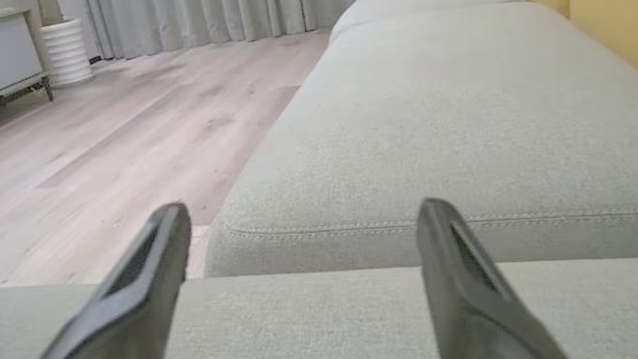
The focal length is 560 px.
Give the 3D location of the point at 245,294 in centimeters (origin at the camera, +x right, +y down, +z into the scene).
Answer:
(-5.3, 8.4, 40.6)

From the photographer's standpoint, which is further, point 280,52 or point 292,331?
point 280,52

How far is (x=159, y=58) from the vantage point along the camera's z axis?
3623mm

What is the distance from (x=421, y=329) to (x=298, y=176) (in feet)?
1.050

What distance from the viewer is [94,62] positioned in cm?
395.4

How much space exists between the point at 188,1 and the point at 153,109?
155.9cm

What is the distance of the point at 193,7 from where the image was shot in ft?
12.245

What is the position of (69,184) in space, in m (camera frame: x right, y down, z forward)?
(-0.798, 0.015, 1.757)

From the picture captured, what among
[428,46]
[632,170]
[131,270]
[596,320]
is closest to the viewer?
[131,270]

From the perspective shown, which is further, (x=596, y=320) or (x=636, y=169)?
(x=636, y=169)

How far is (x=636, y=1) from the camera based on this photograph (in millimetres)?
923

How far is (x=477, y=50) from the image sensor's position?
0.968 m

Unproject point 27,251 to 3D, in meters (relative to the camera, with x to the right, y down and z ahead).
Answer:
(-0.720, 0.178, 1.357)

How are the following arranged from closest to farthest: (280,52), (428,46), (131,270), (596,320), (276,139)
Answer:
(131,270), (596,320), (276,139), (428,46), (280,52)

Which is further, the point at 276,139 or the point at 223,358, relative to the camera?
the point at 276,139

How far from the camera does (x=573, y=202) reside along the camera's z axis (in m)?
0.514

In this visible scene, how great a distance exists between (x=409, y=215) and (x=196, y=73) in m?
2.647

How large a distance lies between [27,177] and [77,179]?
0.238 meters

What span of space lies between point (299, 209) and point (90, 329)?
0.501 m

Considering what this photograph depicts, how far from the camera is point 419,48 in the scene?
3.374 feet

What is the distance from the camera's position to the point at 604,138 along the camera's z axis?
0.583 m

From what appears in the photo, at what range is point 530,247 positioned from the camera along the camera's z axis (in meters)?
0.509

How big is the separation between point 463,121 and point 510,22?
627mm
